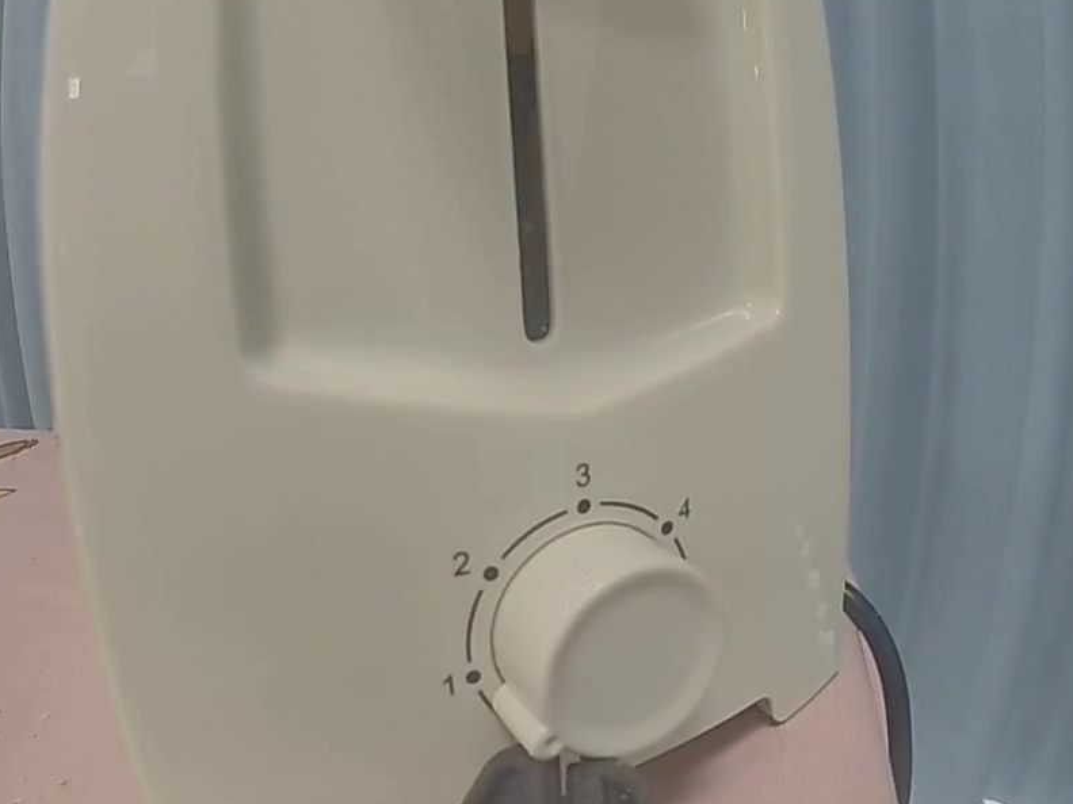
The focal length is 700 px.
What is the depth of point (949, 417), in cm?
73.0
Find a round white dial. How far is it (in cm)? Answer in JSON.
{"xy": [602, 636], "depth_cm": 8.2}
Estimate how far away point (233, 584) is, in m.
0.07
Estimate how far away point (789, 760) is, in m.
0.11
